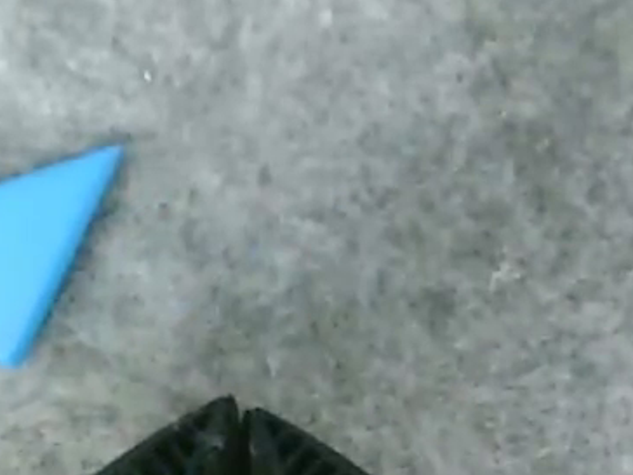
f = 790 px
- Distance of the spot at pixel x=293, y=380 from the lens? A rough figure will do.
- around 5 in
- I want to know how far the carpet near x=510, y=143 is from the camera. A rough figure will do.
- around 5 in
- Say the depth of the spot at pixel x=59, y=468. A rough figure will do.
- around 5 in
- Depth to the spot at pixel x=9, y=148, please. A rough figure will do.
- around 4 in
- What is the true 3D distance from the carpet near x=510, y=143 to the spot at pixel x=293, y=380? A rough figure will do.
- around 2 in
- How much distance lies between the spot at pixel x=77, y=265 and the spot at pixel x=360, y=474, point to point? A rough figure will do.
- around 2 in
